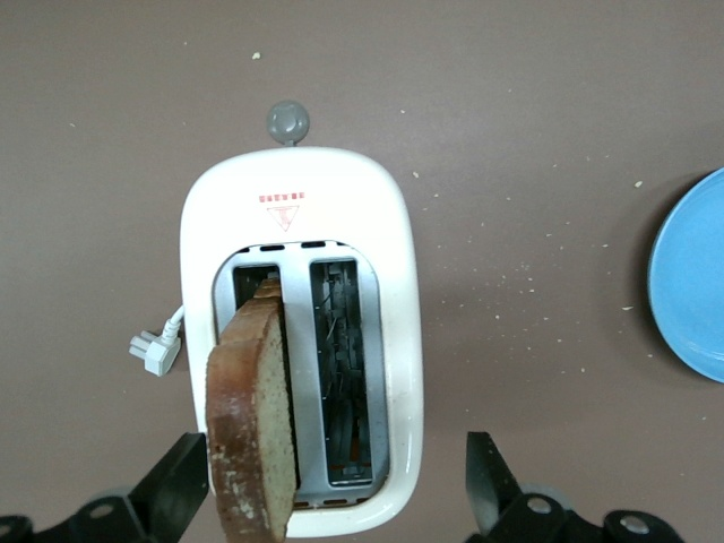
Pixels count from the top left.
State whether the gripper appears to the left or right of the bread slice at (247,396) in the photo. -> right
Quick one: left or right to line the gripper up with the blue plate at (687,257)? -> right
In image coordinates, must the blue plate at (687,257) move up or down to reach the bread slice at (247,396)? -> down
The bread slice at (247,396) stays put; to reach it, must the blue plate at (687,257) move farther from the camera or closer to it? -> closer
